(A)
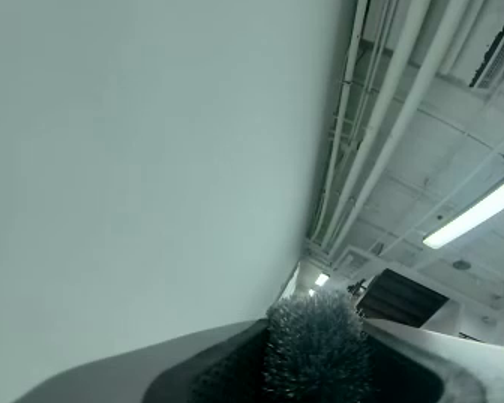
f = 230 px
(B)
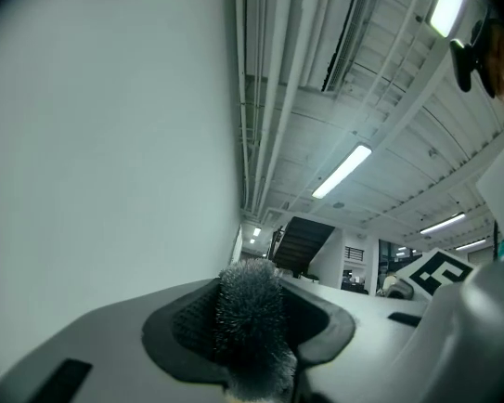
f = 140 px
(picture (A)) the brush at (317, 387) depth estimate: 8.0 centimetres
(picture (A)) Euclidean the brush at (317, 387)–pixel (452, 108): 178.2 centimetres
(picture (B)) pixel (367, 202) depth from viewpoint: 236.1 centimetres
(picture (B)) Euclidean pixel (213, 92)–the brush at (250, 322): 113.0 centimetres
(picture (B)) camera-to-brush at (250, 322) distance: 8.0 centimetres
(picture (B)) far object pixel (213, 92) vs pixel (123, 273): Pixel (213, 92)
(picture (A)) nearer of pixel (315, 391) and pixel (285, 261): Pixel (315, 391)
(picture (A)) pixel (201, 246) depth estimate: 85.9 centimetres
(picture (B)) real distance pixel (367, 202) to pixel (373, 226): 99.2 centimetres
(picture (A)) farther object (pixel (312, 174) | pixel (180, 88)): Pixel (312, 174)
